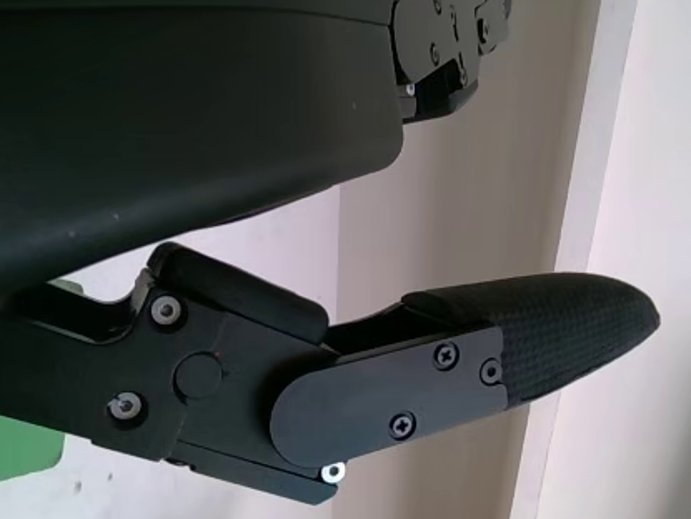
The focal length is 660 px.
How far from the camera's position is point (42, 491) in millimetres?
158

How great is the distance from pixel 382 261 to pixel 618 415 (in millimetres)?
192

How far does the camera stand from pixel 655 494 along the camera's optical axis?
45.1 cm

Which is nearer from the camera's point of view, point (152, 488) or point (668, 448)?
point (152, 488)

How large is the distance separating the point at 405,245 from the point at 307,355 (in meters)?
0.368

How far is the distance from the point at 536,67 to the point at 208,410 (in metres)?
0.377

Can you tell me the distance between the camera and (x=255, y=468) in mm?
83

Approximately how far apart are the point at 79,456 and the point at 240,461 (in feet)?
0.359

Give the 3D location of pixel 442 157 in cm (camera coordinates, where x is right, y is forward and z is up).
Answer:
(6.2, 42.8, 6.5)

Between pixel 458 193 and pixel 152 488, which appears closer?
pixel 152 488

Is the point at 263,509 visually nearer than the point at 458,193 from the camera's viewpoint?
Yes

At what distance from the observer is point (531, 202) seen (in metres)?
0.427

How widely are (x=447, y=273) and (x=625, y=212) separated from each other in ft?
0.390

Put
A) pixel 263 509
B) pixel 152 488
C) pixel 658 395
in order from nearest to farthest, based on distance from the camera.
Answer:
pixel 152 488
pixel 263 509
pixel 658 395

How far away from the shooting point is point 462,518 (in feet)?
1.611

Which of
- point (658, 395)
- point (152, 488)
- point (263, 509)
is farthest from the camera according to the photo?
point (658, 395)

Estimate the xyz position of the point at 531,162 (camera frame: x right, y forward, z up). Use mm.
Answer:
(118, 420, 61)

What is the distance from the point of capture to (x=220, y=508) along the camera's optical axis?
10.26 inches

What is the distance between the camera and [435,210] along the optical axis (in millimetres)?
438

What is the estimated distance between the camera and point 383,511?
500 mm

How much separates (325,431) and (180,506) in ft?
0.548

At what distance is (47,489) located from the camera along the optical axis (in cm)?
15.9

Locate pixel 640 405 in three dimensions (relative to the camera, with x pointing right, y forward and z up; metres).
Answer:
(0.199, 0.434, -0.099)
